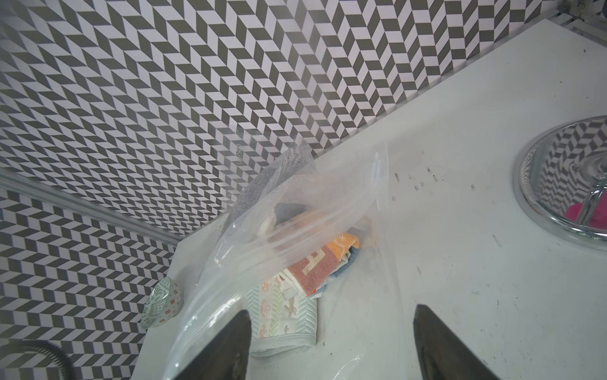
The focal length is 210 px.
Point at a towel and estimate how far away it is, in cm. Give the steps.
Position in the image: (306, 275)
Edges: (291, 286), (359, 243)
Span in pixels = sqrt((359 - 291)^2 + (286 - 243)^2) = 80 px
True span: about 13.0 cm
Distance = focal length * true span / span in pixels = 210 * 13.0 / 80 = 34.1 cm
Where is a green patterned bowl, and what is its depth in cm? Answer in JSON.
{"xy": [165, 300], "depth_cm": 54.0}
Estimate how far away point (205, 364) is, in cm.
6.3
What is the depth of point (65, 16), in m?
0.322
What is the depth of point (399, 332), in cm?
26.3
